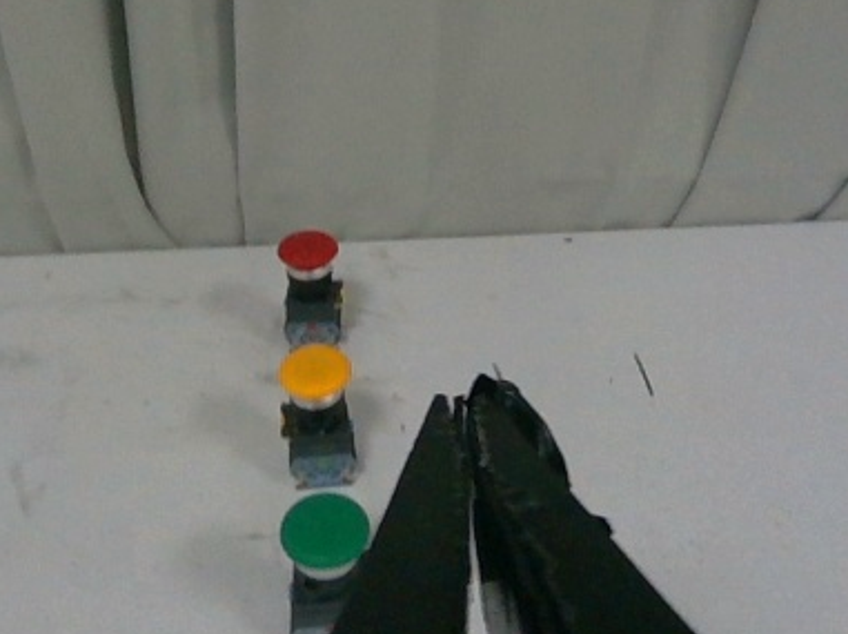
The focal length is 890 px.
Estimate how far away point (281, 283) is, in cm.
65.4
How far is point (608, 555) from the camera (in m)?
0.072
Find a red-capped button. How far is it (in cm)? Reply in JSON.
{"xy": [310, 248], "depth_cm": 56.0}
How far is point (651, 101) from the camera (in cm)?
61.4
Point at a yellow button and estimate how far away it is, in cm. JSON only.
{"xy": [314, 374], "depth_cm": 45.8}
